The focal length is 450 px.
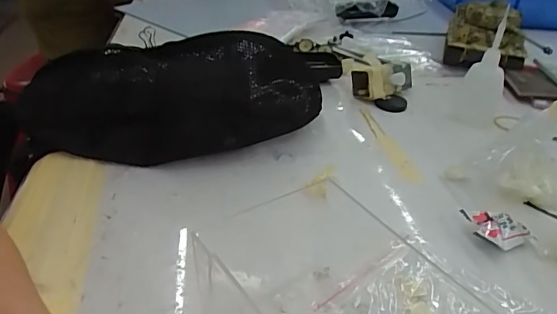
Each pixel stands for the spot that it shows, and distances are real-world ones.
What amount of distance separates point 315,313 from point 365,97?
1.009 feet

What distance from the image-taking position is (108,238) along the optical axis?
313 millimetres

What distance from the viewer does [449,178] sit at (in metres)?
0.391

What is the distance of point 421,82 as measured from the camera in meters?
0.575

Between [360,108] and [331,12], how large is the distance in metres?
0.321

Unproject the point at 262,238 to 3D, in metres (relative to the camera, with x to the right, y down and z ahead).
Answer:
(-0.011, 0.060, 0.331)

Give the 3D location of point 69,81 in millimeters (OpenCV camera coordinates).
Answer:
(-192, -69, 411)

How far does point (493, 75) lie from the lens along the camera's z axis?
45.5 centimetres

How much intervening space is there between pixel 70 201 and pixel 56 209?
1.1cm

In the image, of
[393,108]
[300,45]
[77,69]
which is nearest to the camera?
[77,69]

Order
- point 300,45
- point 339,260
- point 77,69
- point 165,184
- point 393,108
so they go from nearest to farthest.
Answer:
point 339,260 < point 165,184 < point 77,69 < point 393,108 < point 300,45

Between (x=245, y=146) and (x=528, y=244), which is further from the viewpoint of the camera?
(x=245, y=146)

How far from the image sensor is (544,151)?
0.373 meters

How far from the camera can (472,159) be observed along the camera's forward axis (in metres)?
0.382

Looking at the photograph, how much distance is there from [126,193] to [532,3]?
0.739 meters

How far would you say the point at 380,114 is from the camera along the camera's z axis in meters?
0.496

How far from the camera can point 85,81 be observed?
404 mm

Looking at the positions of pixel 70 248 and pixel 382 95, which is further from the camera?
pixel 382 95

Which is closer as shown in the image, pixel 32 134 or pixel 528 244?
pixel 528 244

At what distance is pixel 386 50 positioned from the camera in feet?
2.087

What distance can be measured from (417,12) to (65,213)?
2.361ft

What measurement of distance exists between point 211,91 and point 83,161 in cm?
12.6

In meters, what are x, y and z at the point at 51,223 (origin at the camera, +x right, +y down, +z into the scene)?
(-0.162, 0.047, 0.319)
